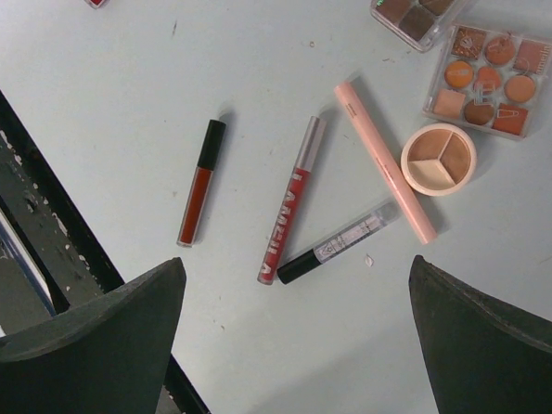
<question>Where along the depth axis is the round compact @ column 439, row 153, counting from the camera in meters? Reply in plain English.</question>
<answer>The range from the camera to the round compact @ column 439, row 153 is 0.273 m.</answer>
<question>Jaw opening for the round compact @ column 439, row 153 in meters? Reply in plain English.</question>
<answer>A grasp on the round compact @ column 439, row 153 requires a jaw opening of about 0.049 m.</answer>
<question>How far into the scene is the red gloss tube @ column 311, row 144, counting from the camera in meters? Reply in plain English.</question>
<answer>The camera's distance to the red gloss tube @ column 311, row 144 comes out to 0.297 m.</answer>
